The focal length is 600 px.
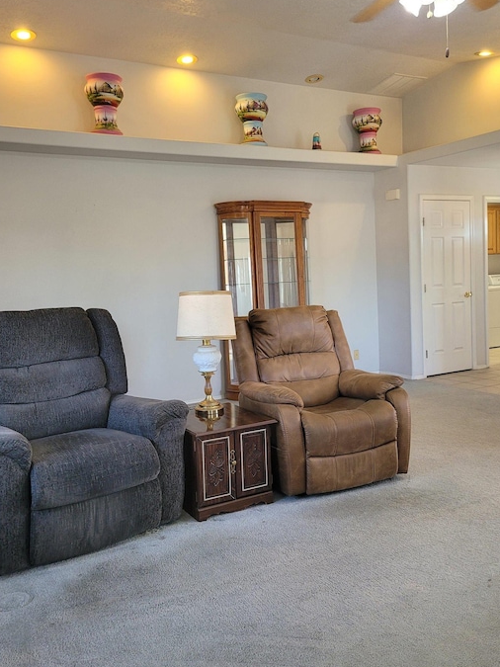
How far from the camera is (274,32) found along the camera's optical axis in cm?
488

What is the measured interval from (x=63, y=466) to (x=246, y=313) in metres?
3.40

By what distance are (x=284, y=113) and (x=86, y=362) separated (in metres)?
3.74

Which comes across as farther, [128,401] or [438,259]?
[438,259]

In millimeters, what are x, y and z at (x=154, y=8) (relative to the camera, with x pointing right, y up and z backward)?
(-685, 2336, -4284)

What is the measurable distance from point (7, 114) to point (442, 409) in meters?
4.34

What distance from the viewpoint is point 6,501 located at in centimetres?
257

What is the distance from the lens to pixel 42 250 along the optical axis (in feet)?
16.5

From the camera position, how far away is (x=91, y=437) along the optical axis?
307 centimetres

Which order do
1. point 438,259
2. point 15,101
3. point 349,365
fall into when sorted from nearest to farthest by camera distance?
point 349,365, point 15,101, point 438,259

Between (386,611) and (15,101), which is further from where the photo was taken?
(15,101)

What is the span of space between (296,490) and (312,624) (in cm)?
117

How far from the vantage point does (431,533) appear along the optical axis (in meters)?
2.86

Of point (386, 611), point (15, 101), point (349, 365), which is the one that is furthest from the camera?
point (15, 101)

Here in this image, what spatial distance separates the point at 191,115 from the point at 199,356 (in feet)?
10.2

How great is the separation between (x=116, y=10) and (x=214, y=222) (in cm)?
203

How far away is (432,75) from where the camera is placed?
20.1 ft

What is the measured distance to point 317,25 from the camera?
4.60m

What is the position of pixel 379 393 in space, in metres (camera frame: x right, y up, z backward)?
(0.78, -0.36, -3.62)

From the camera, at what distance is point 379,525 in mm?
2987

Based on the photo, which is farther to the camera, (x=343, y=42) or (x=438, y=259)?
(x=438, y=259)

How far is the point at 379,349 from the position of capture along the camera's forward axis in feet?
22.5

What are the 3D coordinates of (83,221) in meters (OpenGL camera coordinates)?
(-1.42, 0.96, -5.18)
